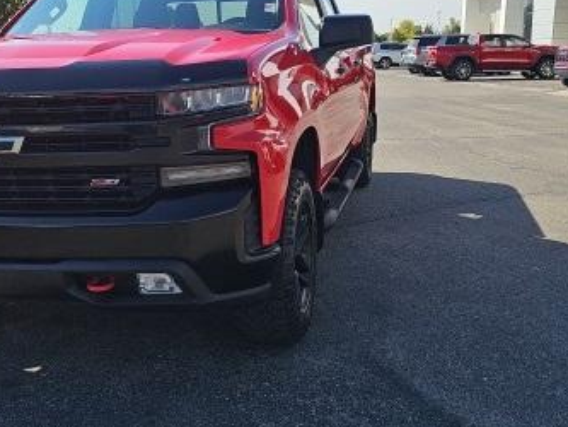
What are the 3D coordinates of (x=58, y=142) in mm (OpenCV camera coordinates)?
(-880, -277, 2877)

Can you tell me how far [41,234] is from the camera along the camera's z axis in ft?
9.38

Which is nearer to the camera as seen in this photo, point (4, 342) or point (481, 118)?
point (4, 342)

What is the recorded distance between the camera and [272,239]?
318cm

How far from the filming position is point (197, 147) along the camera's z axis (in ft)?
9.46

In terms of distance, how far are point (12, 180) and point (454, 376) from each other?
2112mm

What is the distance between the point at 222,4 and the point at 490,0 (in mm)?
62187

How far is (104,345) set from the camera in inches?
147

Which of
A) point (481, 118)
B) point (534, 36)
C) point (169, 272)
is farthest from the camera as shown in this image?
point (534, 36)

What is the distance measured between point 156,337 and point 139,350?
0.17 m

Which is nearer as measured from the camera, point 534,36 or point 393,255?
point 393,255

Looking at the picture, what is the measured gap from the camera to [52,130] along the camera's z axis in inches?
112

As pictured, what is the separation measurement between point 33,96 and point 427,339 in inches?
89.1

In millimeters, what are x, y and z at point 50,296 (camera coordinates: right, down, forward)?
(-919, 324, 2909)

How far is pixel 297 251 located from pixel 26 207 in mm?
1284

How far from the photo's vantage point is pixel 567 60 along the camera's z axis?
2473 cm

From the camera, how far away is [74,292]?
290cm

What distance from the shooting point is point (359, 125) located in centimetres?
640

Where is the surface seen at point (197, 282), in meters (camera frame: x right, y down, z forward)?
(-0.34, 0.27, 2.92)

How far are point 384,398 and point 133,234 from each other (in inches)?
50.8

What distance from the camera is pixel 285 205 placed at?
3.36m

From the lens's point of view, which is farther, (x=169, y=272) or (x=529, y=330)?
(x=529, y=330)

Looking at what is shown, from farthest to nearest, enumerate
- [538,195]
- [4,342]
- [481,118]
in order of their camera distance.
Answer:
[481,118], [538,195], [4,342]
